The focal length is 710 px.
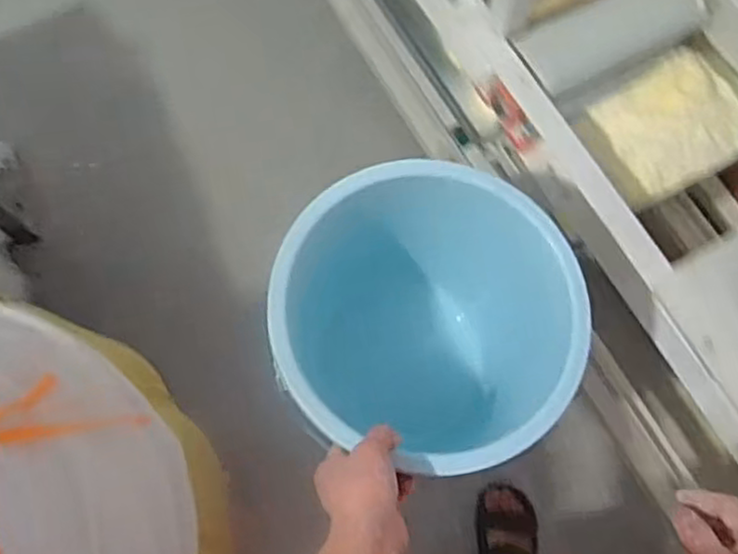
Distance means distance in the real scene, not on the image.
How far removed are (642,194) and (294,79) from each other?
121.5 centimetres

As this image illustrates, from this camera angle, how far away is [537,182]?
1.023 m

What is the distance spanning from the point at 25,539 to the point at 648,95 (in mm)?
1054

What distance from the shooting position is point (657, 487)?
1.257 meters

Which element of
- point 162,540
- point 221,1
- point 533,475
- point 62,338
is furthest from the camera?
point 221,1

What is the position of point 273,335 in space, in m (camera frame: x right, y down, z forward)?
(-0.092, 0.056, 0.676)

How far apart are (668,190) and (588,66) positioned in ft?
0.740

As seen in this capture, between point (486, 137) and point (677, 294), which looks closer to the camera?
point (677, 294)

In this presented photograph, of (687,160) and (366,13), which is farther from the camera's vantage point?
(366,13)

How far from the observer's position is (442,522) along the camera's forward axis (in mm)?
1412

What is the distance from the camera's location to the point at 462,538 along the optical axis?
4.619 feet

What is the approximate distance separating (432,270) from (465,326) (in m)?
0.090

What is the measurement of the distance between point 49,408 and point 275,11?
1.690 m

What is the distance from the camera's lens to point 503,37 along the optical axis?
985 mm

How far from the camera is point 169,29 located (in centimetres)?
201.2

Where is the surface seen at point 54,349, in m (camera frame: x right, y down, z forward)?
(-0.281, 0.065, 0.622)

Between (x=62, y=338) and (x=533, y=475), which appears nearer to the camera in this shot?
(x=62, y=338)

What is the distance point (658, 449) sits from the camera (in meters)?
1.221

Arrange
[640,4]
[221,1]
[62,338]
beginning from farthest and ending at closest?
[221,1] → [640,4] → [62,338]

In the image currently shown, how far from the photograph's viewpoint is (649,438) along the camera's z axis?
4.040ft

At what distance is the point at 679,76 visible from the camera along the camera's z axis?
1144mm

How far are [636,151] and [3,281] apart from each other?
1094 millimetres

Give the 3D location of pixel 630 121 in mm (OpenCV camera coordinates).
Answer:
(412, -245, 1127)
